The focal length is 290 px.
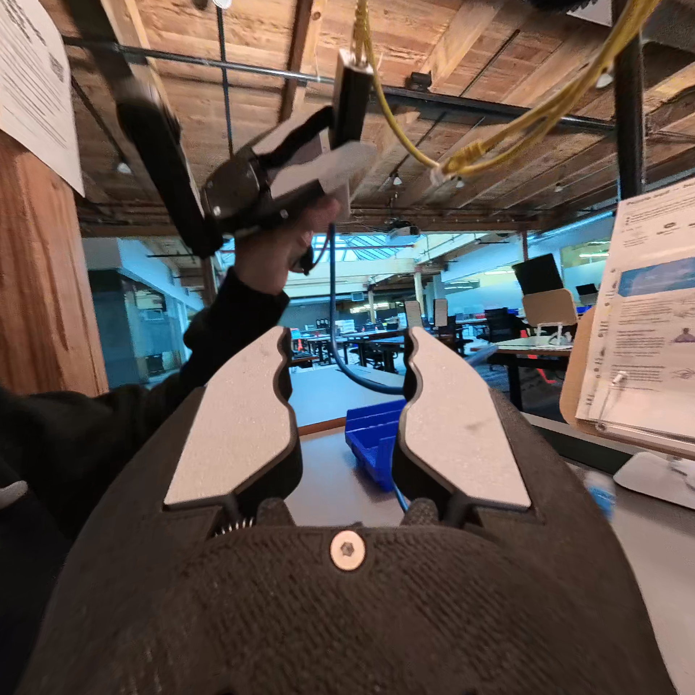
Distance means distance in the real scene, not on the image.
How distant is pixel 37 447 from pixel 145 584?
0.370 metres

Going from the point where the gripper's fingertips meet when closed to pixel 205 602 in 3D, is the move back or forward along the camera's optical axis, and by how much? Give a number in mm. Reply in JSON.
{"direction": "back", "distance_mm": 101}

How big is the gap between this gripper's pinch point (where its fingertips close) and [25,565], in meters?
0.321

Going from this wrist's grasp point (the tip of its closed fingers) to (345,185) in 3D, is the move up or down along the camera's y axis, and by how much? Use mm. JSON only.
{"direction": "up", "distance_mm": 129}

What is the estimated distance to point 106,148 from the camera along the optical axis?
339.1 centimetres

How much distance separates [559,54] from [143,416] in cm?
443.8

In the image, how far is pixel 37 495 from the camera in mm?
275

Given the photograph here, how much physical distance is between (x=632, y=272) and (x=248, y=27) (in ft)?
10.773

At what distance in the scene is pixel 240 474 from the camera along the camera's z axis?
0.217 ft

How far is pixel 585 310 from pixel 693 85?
10.968 feet

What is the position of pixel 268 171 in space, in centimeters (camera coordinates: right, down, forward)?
(-7.4, -16.4, 27.3)

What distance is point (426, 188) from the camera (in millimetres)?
4986

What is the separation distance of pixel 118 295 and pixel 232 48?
13.364 feet

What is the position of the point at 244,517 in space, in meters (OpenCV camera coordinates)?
(-0.023, 0.039, 0.066)

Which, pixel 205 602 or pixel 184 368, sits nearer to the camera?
pixel 205 602

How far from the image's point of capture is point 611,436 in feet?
1.449

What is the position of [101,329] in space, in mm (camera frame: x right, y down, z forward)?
(-4026, -293, 4766)

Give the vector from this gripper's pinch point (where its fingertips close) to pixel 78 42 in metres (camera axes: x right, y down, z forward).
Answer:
(-1.706, -1.925, 1.706)

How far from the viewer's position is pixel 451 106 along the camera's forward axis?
9.285 ft

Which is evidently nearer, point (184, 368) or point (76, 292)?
point (184, 368)

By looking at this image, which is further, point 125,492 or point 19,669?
point 19,669

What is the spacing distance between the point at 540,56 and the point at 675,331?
4056 mm

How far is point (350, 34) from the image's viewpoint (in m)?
2.459

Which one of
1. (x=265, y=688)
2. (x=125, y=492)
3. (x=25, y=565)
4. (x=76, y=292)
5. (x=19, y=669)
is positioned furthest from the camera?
(x=76, y=292)

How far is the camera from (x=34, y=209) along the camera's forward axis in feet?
2.026

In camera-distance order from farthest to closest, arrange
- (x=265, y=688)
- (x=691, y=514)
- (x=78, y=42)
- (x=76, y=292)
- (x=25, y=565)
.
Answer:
(x=78, y=42) → (x=76, y=292) → (x=691, y=514) → (x=25, y=565) → (x=265, y=688)

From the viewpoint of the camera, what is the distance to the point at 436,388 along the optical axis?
91 millimetres
